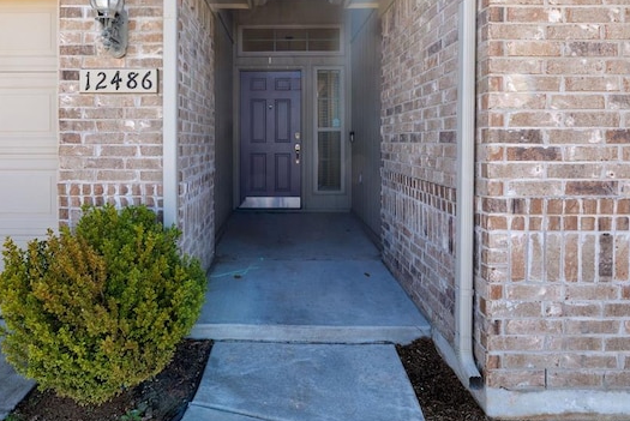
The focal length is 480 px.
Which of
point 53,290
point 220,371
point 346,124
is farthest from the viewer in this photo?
point 346,124

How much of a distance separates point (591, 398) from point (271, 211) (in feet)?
16.4

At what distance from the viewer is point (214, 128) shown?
4628mm

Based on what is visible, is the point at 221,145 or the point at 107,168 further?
the point at 221,145

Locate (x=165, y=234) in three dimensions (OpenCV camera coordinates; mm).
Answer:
(-780, 123, 2532)

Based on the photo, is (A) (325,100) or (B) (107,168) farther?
(A) (325,100)

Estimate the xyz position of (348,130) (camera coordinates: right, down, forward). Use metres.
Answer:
(0.47, -1.13, 6.70)

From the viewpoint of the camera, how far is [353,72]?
637 cm

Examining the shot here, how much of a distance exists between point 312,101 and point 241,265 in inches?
131

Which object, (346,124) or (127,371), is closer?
(127,371)

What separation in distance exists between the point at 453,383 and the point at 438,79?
1.67 meters

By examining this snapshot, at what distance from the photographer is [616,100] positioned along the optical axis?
2.16 metres

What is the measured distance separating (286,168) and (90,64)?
4193 millimetres

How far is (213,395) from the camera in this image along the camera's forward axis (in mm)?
2357

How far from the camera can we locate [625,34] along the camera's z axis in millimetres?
2140

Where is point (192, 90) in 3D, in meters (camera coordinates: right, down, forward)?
(-0.88, -0.87, 3.47)

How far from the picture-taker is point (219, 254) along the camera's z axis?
4.50m

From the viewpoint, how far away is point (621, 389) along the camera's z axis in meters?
2.25

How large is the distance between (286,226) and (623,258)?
4057mm

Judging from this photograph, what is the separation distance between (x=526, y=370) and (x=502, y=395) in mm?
162

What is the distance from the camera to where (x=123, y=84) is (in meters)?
2.85

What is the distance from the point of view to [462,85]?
2284 millimetres

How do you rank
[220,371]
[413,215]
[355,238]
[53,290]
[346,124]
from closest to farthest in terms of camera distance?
[53,290]
[220,371]
[413,215]
[355,238]
[346,124]
